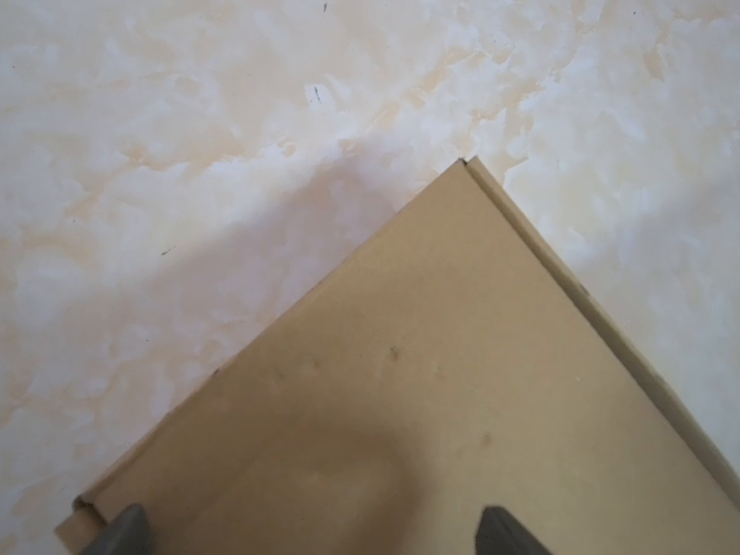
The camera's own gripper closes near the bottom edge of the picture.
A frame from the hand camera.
The distance from the fingertips to the cardboard at 445,386 is 2.1 in.
